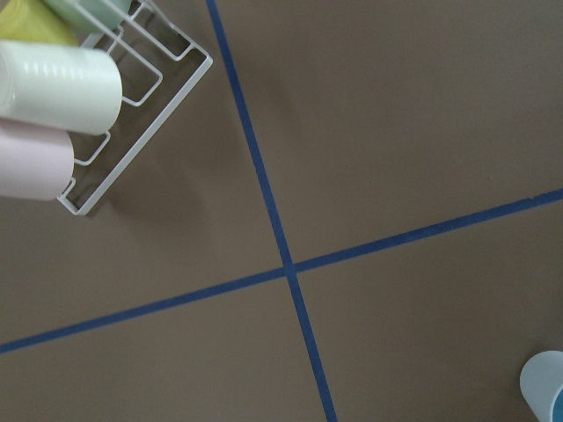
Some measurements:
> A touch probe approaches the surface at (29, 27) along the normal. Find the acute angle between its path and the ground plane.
13 degrees
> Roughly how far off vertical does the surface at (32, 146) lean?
27 degrees
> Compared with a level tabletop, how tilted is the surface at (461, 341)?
0 degrees
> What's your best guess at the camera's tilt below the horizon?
79 degrees
